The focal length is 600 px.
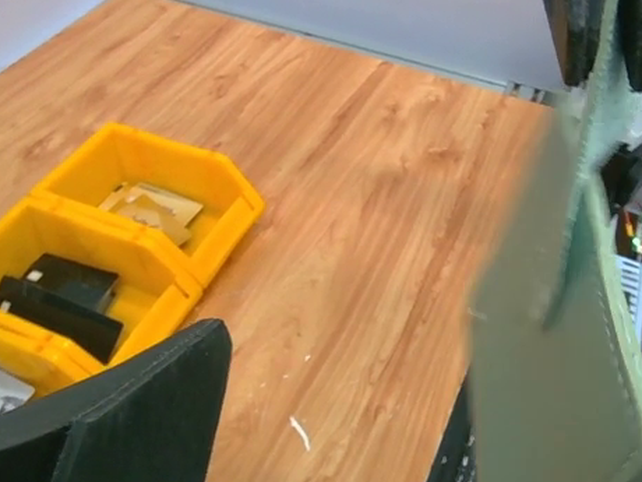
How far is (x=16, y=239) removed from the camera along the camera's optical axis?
0.576 m

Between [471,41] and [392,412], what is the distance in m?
0.597

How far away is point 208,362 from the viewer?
133mm

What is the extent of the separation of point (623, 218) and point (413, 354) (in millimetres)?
309

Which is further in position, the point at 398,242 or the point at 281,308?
the point at 398,242

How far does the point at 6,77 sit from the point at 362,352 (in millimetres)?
621

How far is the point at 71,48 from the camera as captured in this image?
885mm

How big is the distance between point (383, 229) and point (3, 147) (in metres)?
0.457

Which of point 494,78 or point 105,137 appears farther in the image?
point 494,78

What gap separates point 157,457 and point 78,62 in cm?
86.0

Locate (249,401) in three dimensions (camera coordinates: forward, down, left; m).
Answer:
(0.523, 0.138, 0.060)

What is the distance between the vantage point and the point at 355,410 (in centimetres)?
51.5

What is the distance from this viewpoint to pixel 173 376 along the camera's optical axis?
0.112 metres

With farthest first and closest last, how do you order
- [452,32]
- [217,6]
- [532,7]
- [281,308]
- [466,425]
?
[217,6] → [452,32] → [532,7] → [281,308] → [466,425]

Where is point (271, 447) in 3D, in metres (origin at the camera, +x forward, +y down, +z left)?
(0.495, 0.169, 0.039)

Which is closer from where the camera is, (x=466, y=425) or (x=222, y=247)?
(x=466, y=425)

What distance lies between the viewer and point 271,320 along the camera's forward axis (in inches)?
22.72

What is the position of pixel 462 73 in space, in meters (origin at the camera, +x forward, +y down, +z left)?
(0.911, -0.257, -0.219)

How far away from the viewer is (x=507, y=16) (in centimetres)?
83.1

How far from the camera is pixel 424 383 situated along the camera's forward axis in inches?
20.83

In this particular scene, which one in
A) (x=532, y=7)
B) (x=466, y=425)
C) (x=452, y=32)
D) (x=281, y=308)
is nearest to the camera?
(x=466, y=425)

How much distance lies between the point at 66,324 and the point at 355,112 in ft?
1.417

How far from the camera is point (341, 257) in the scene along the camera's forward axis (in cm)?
62.6
